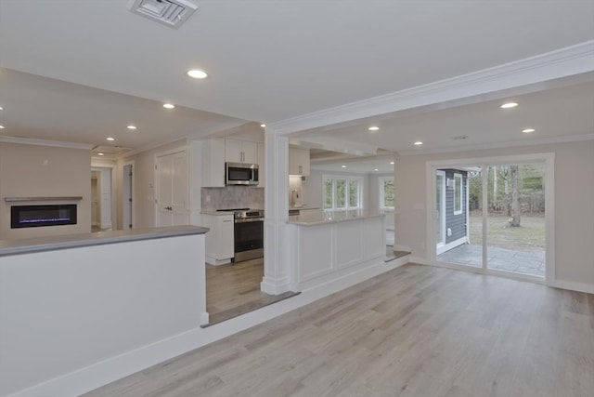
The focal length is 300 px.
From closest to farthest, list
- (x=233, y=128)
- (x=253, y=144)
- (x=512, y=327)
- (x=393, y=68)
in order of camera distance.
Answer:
(x=393, y=68) < (x=512, y=327) < (x=233, y=128) < (x=253, y=144)

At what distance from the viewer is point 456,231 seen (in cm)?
604

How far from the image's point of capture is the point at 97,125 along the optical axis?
4316 mm

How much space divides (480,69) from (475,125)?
76.5 inches

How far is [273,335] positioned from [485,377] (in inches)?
72.2

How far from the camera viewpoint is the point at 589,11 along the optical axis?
1.42 meters

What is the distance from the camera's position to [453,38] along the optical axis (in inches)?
66.7

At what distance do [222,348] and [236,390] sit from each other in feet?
2.05

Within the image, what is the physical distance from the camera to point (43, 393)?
201 cm

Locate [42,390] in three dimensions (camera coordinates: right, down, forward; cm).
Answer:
(-171, 129, 201)

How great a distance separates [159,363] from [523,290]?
15.9 feet

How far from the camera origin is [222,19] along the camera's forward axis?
1.50m

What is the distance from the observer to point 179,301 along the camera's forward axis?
8.85ft

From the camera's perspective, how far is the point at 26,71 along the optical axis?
2.07 metres

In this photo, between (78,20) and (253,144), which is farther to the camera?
(253,144)

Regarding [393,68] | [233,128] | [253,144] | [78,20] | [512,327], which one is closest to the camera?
[78,20]

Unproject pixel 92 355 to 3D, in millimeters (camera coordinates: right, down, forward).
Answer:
(-1518, 1163, 2230)

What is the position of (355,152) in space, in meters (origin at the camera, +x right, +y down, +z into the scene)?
(1.04, -0.83, 5.38)

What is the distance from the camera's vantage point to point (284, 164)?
3842 millimetres

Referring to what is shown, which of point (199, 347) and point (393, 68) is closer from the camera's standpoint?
point (393, 68)

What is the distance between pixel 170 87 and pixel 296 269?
2489mm

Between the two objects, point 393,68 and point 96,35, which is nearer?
point 96,35

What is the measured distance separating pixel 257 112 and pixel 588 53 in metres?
2.57
